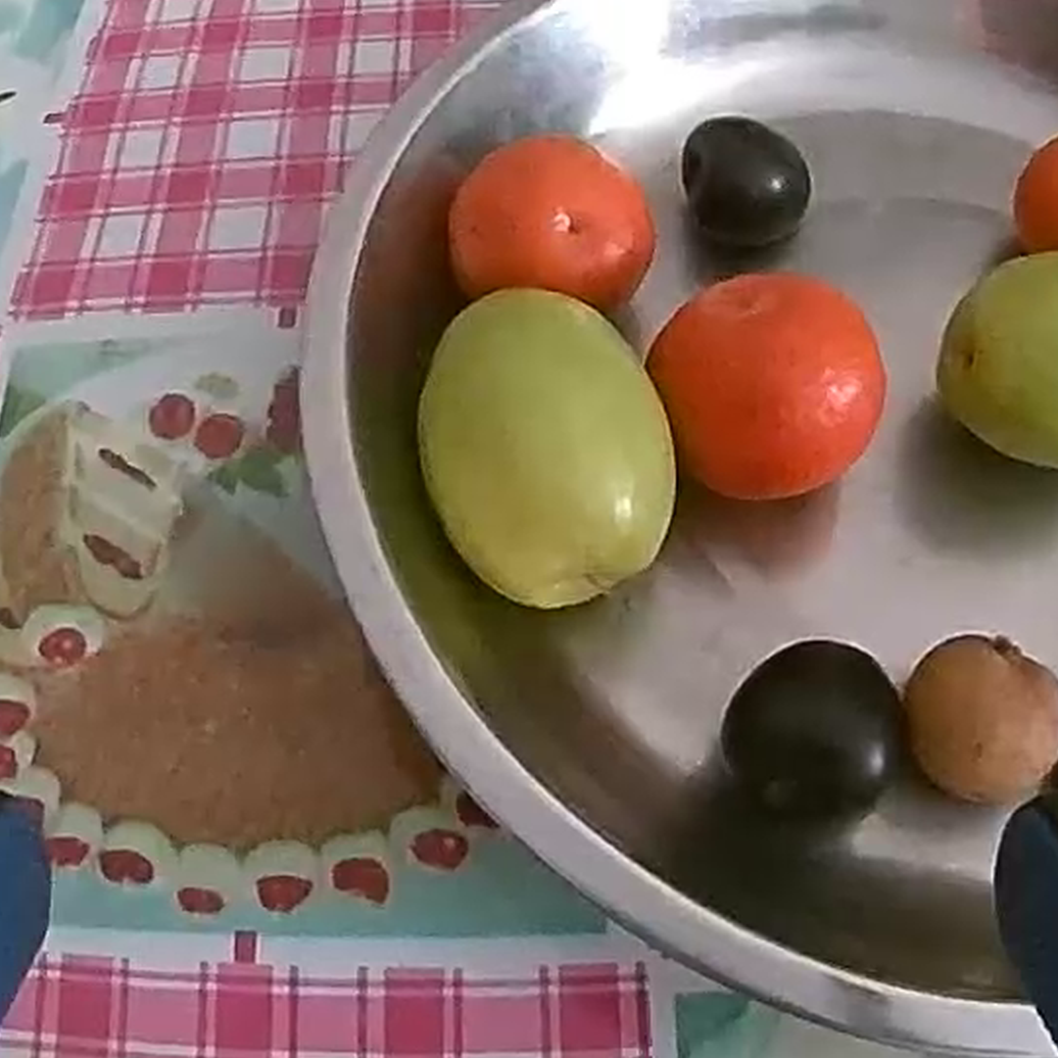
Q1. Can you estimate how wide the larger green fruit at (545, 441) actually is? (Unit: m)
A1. 0.037

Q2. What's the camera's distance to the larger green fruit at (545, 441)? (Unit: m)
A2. 0.176

